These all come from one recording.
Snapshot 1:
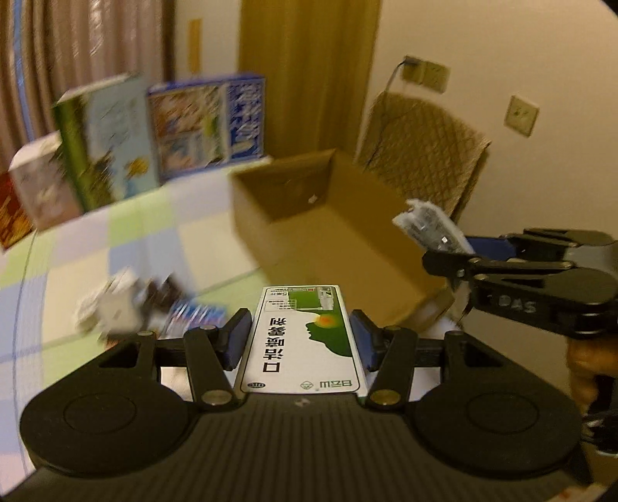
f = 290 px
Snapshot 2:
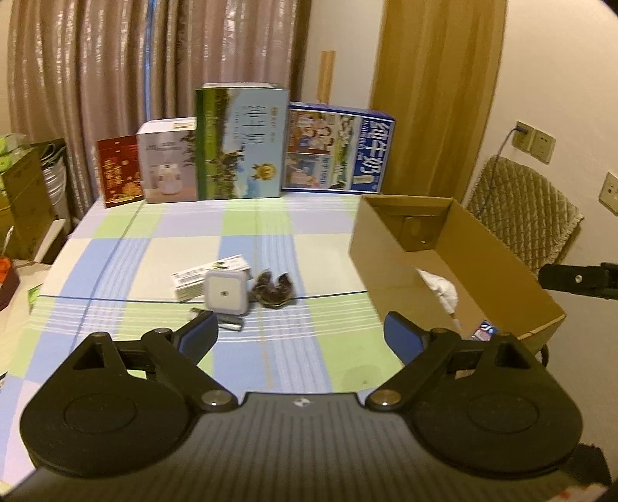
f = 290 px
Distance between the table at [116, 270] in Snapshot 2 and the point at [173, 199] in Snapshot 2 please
About 25.5 cm
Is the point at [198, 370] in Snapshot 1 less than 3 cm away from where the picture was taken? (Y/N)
N
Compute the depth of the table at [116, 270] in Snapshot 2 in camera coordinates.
About 44.2 cm
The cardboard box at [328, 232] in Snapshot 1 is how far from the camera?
About 55.1 cm
